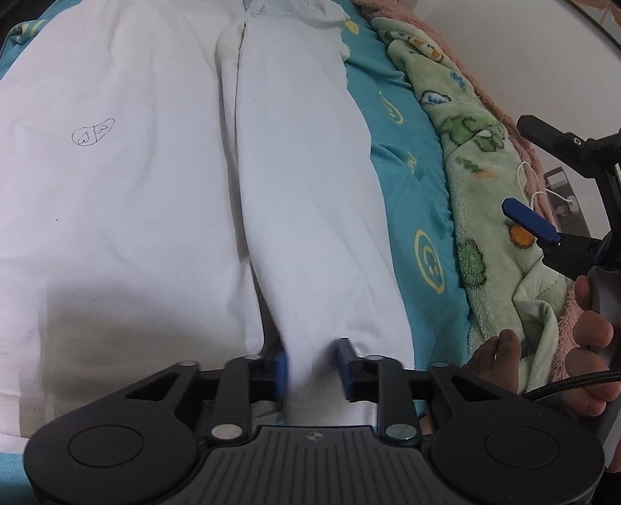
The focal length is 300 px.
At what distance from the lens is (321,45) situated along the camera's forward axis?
33.9cm

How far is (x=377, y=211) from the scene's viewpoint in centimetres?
23.8

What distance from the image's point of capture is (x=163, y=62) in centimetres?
18.1

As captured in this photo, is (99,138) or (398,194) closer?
(99,138)

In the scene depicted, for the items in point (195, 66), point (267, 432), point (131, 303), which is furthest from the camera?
point (195, 66)

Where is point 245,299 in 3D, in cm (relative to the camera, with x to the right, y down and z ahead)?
(-3.4, 2.4, 15.4)

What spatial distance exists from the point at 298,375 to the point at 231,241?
8.2 cm

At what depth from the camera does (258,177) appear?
0.174m

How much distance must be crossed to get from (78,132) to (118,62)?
0.247ft

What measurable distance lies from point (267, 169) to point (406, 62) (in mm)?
647

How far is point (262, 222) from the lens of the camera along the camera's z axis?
162 millimetres

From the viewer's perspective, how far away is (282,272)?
0.152m

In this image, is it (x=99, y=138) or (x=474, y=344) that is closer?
(x=99, y=138)

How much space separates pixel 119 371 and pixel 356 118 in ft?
0.976

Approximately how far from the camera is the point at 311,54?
310 mm

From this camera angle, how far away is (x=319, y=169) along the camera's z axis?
213 mm

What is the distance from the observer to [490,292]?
37.9 cm

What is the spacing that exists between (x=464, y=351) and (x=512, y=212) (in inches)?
8.49

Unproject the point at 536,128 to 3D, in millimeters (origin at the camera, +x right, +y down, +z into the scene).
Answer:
(137, -79, 131)

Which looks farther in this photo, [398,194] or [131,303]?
[398,194]

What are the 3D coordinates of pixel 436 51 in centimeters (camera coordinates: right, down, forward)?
(33.6, -55.3, 62.1)

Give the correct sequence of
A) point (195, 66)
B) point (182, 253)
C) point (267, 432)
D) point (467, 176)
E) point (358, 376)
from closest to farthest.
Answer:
point (267, 432)
point (358, 376)
point (182, 253)
point (195, 66)
point (467, 176)

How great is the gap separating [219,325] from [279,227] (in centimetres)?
6.3
